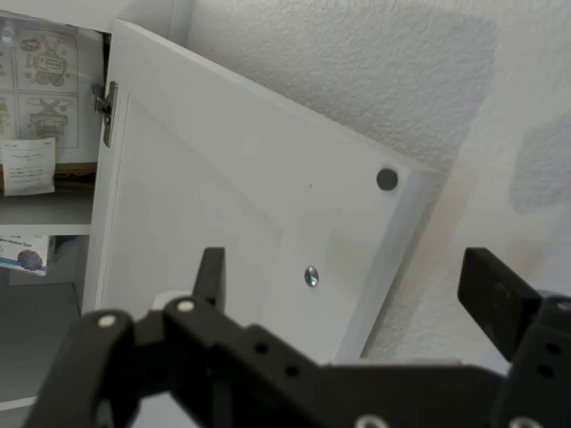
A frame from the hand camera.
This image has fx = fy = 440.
the surface at (204, 25) camera depth ... 433 mm.
the surface at (420, 378) depth ... 93 mm.
Euclidean the surface at (495, 220)–the surface at (420, 378) ... 121 mm.
nearest pick (the surface at (495, 220), the surface at (115, 90)) ... The surface at (495, 220).
point-to-point distance the surface at (148, 150)–the surface at (306, 213) ... 214 mm.
the surface at (306, 213) depth ... 190 mm.
farther from viewpoint the surface at (402, 37) vs the surface at (148, 150) ... The surface at (148, 150).
